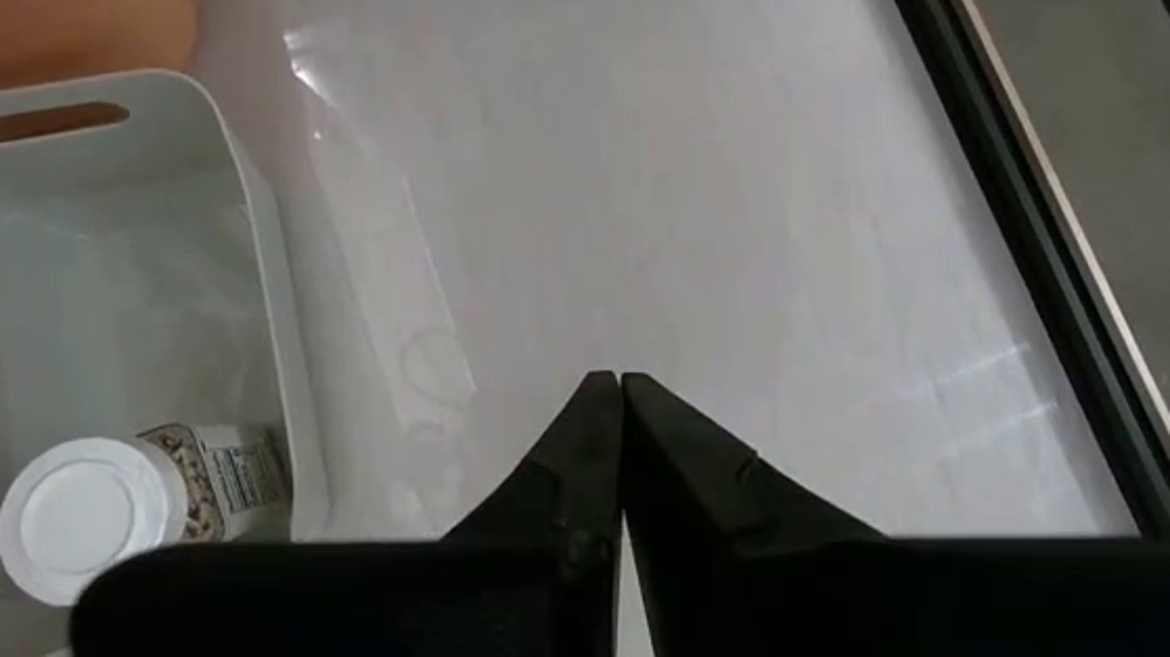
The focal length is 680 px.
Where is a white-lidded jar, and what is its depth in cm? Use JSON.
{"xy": [114, 499], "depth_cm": 18.5}
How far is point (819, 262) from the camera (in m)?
0.338
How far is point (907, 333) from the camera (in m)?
0.335
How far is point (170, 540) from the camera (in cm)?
19.8
